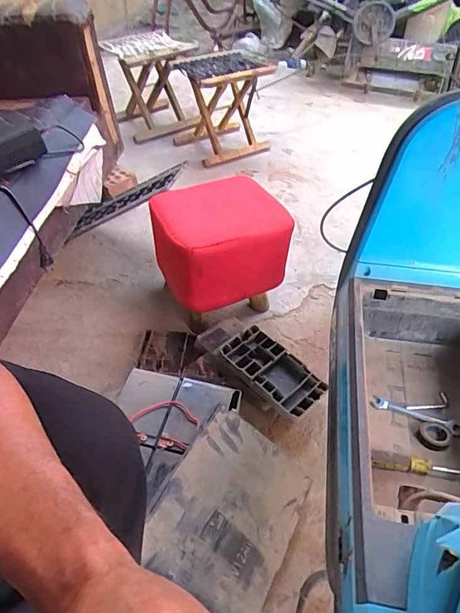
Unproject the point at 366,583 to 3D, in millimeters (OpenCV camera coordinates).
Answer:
(133, 270, 438)

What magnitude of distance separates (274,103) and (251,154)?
0.617m

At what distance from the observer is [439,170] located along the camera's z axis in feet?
2.343

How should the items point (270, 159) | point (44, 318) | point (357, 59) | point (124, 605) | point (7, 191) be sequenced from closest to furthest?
point (124, 605) < point (7, 191) < point (44, 318) < point (270, 159) < point (357, 59)

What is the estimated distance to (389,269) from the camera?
0.794 metres

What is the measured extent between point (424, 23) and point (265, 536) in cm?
229.8

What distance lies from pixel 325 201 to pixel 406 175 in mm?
801

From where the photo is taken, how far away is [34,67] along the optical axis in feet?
4.091

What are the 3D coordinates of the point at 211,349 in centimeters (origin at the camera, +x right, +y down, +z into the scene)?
(-4.0, 9.3, 96.8)

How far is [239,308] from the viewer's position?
114.9cm

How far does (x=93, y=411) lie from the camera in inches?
15.58

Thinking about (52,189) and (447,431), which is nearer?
(447,431)

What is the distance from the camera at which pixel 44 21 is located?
3.824 feet

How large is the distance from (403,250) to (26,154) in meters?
0.742

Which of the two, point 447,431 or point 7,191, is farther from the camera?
point 7,191

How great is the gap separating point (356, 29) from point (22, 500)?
7.893 feet

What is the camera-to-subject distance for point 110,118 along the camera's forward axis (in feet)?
4.575

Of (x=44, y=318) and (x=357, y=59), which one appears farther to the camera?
(x=357, y=59)

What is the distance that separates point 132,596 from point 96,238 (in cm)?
124.3

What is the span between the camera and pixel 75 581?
21.6cm

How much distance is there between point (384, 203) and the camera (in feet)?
2.550

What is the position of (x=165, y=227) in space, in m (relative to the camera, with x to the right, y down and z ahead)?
(-0.137, -0.168, 0.956)

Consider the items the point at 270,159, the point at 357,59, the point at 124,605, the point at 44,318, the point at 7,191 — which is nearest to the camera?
the point at 124,605
